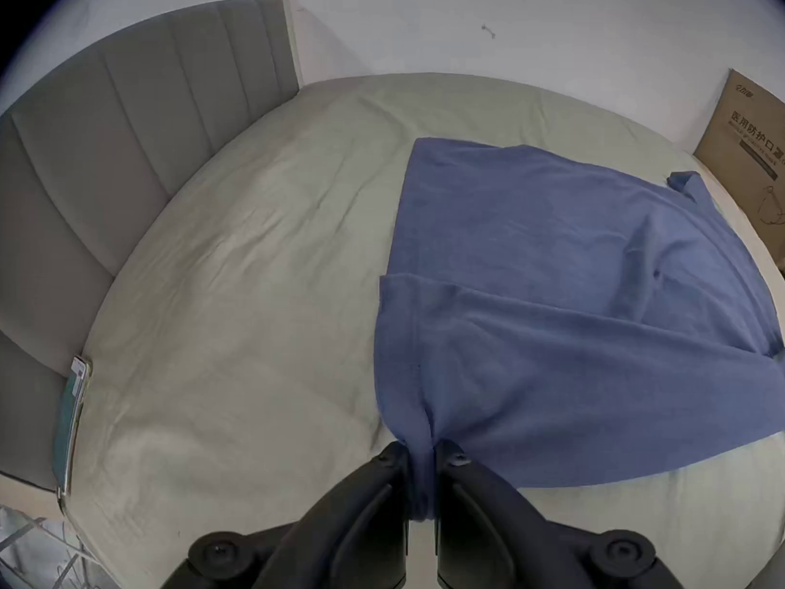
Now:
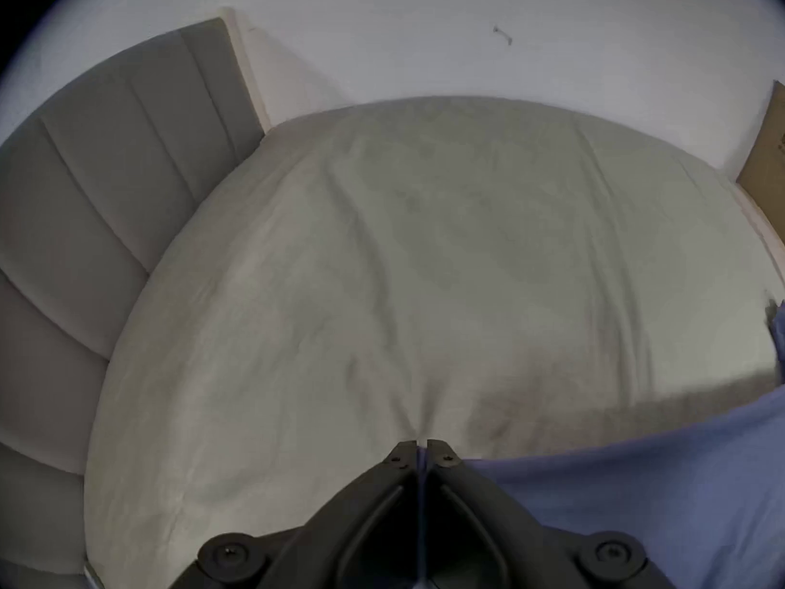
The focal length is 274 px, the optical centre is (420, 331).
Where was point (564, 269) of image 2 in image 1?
[510, 136]
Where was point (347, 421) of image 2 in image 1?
[390, 166]
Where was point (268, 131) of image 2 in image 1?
[301, 88]
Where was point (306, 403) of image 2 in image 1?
[365, 163]
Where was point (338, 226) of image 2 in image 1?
[379, 117]
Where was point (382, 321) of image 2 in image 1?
[409, 141]
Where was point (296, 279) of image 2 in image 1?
[355, 132]
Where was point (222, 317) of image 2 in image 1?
[301, 148]
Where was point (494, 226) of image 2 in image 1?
[471, 121]
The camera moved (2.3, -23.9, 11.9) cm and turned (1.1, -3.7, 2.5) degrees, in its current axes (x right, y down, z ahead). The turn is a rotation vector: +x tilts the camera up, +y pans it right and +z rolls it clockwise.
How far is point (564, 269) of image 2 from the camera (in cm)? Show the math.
In image 1: (510, 136)
Lens distortion: too large to triangulate
Depth by eye ≈ 20.7 cm
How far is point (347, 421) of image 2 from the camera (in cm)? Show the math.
In image 1: (390, 166)
Lens distortion: too large to triangulate
Depth by eye ≈ 16.4 cm
